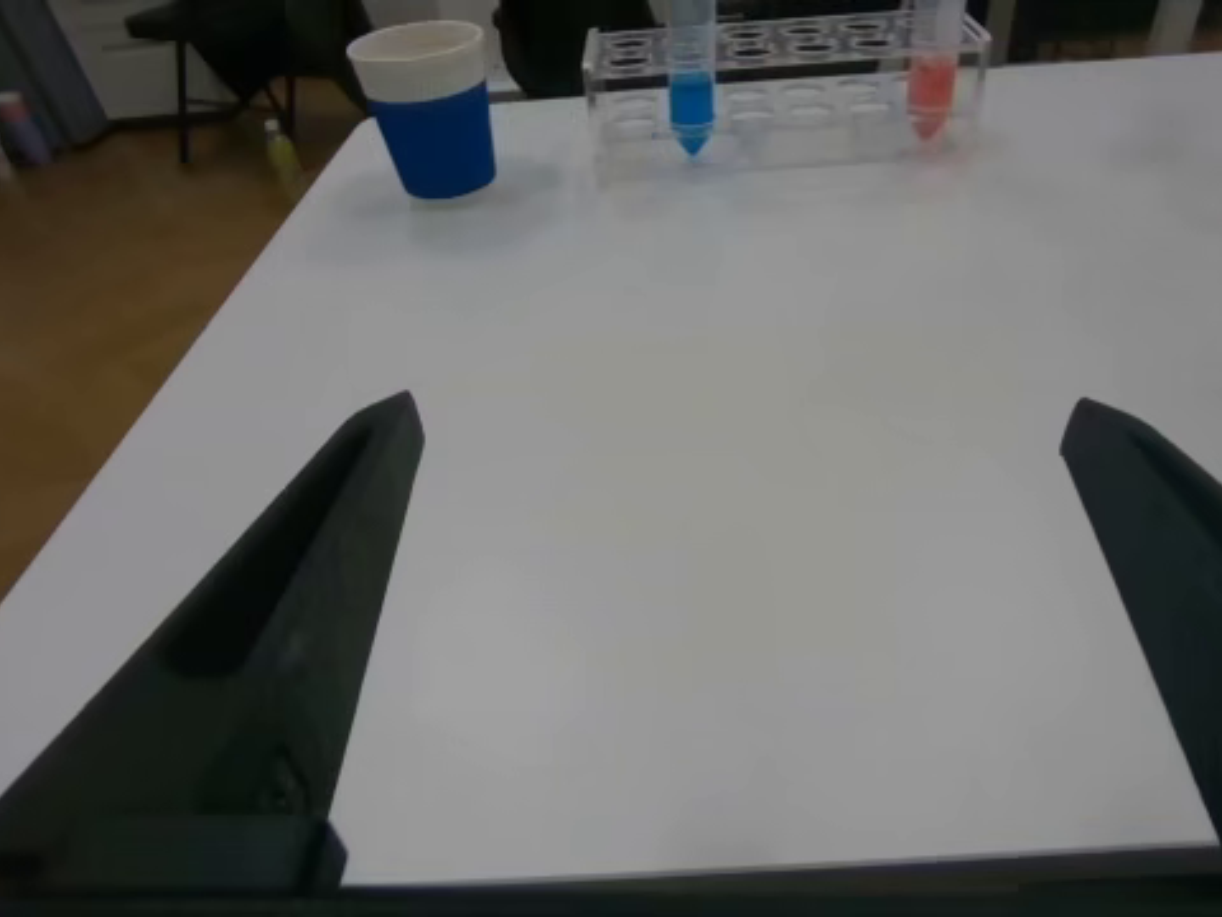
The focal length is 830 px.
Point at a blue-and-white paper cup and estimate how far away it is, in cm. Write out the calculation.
Pixel: (418, 62)
Opposite edges: (376, 115), (488, 104)
Size in the image = √((488 - 376)² + (115 - 104)²) = 113 px
Physical size ≈ 6.4 cm
Depth = focal length × physical size / size in the image = 830 × 6.4 / 113 = 47.0 cm
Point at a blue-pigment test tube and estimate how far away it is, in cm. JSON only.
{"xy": [683, 75], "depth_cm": 49.1}
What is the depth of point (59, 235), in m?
2.21
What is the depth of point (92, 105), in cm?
270.9
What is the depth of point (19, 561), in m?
1.31
